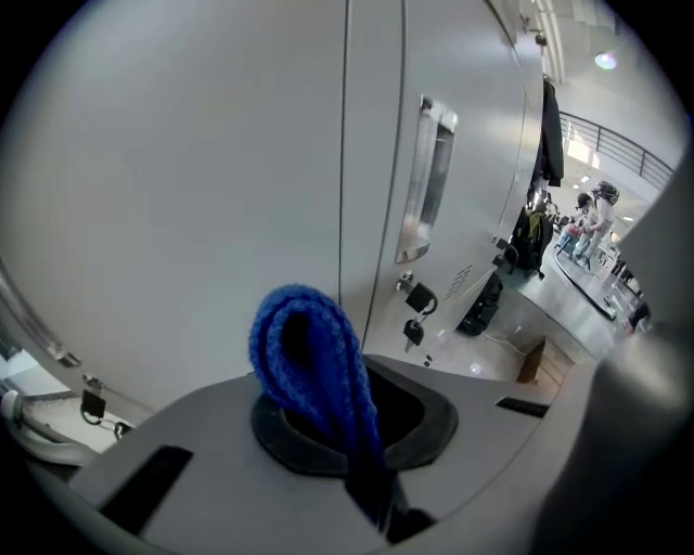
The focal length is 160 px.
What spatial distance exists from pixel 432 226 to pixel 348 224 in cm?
7.2

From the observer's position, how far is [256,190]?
0.063 m

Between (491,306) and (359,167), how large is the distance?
3.428 feet

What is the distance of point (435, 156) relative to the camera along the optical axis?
0.272ft

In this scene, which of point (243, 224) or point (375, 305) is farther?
point (375, 305)

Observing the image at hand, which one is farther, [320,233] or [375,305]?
[375,305]

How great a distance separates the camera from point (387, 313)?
6.43 inches

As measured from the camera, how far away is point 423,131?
0.069 metres

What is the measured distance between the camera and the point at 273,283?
9.3cm

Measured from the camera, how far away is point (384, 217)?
91 millimetres

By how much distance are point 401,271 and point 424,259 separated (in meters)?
0.031

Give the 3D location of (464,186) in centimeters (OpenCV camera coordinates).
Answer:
(10.4, -8.0, 11.7)

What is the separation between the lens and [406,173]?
81 millimetres

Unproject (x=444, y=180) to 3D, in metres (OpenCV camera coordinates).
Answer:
(0.070, -0.070, 0.099)

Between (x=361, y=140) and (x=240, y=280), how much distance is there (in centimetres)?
9.3

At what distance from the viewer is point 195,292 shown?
0.071 meters

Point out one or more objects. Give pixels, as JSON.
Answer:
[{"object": "locker door", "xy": [196, 163]}]

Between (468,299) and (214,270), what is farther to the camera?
(468,299)
